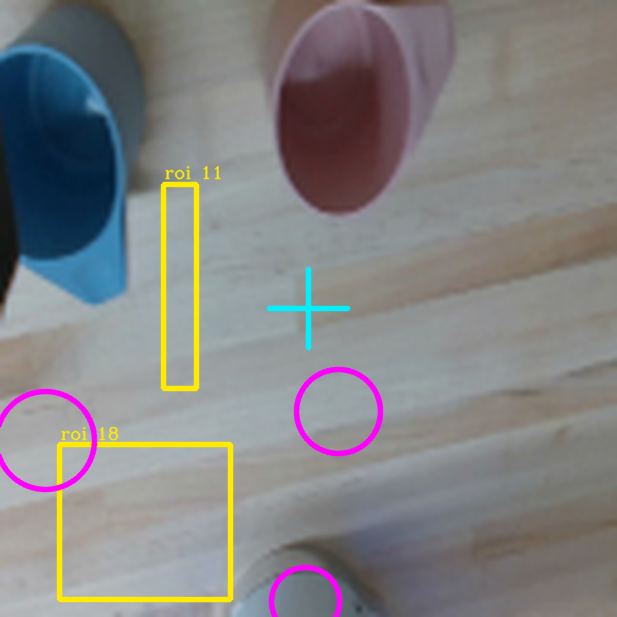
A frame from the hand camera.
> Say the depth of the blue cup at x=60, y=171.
~38.8 cm
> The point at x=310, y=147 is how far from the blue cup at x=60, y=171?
~16.3 cm
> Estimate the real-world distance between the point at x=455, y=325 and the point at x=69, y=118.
~30.1 cm
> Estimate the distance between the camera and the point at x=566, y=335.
~49.0 cm
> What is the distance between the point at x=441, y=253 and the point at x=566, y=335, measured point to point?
~12.6 cm
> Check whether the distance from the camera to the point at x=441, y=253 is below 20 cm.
no
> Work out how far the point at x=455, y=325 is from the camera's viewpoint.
~47.3 cm
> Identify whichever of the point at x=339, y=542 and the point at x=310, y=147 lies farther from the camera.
the point at x=339, y=542
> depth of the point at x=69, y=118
~38.3 cm
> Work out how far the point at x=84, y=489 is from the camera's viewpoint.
~47.4 cm
